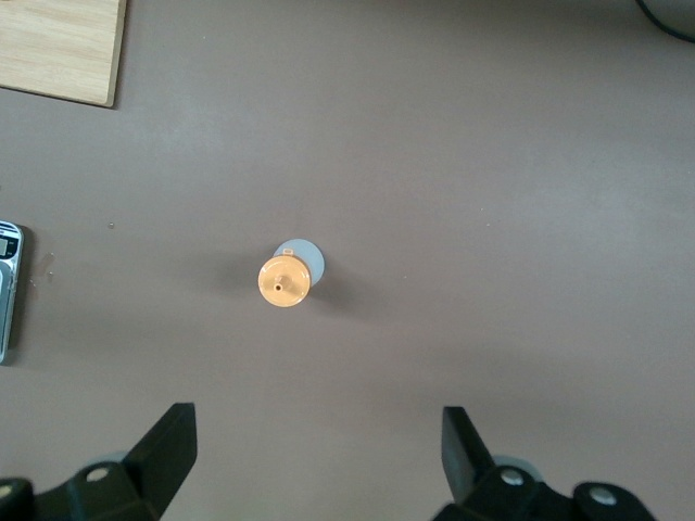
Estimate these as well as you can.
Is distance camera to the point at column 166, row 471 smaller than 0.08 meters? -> no
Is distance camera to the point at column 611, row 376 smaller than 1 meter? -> yes
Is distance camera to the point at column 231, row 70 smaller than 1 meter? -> yes
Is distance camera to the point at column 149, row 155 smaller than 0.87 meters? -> yes
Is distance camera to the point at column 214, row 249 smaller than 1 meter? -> yes
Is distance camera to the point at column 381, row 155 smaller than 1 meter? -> yes
